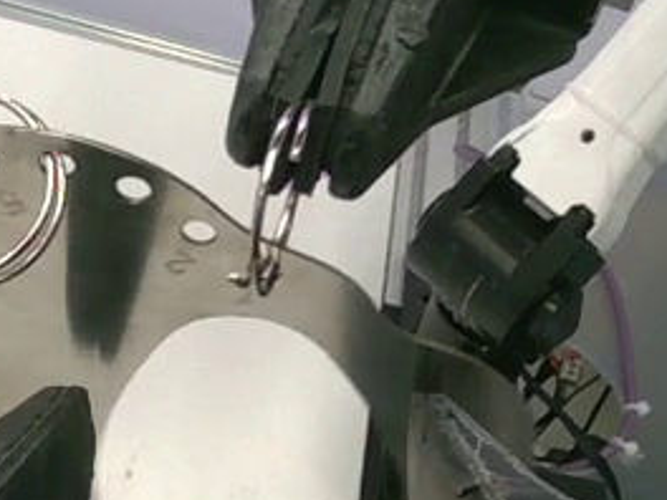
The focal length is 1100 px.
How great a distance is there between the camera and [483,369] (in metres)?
0.58

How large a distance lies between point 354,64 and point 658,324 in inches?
24.43

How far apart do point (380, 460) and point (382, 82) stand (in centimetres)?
46.7

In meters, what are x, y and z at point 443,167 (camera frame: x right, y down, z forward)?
(0.076, -0.057, 0.776)

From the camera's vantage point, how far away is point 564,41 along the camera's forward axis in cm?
18.9

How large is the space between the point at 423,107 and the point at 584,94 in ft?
1.31

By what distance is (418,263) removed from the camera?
54.3cm

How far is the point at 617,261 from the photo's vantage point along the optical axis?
748mm

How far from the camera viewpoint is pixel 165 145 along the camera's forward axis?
72.0cm

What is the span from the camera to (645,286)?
736 millimetres

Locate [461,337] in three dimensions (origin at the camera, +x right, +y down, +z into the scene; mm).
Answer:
(66, 46, 573)

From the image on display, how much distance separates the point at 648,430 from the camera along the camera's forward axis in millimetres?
648

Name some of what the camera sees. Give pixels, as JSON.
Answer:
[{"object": "keyring", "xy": [46, 220]}]

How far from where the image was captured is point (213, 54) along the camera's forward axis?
0.81 metres
